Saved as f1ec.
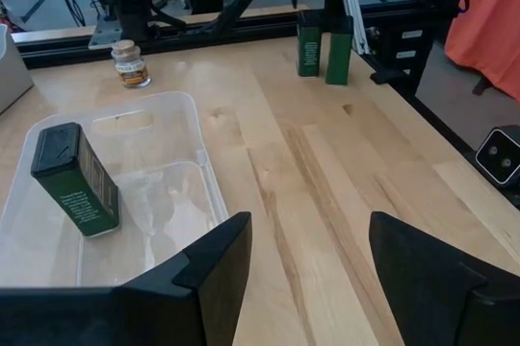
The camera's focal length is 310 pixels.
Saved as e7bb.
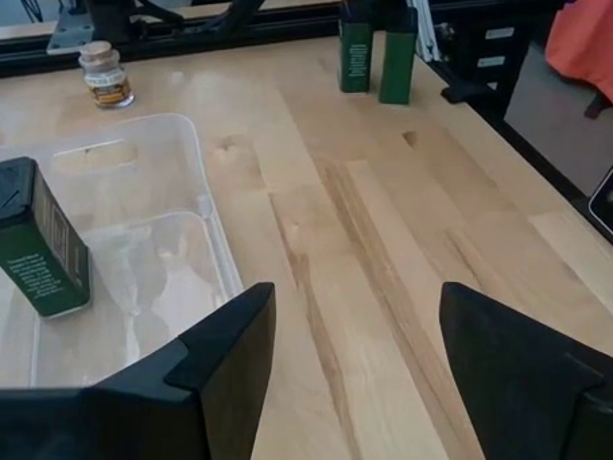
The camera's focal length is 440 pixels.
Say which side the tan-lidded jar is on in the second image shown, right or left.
left
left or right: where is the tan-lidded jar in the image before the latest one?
left
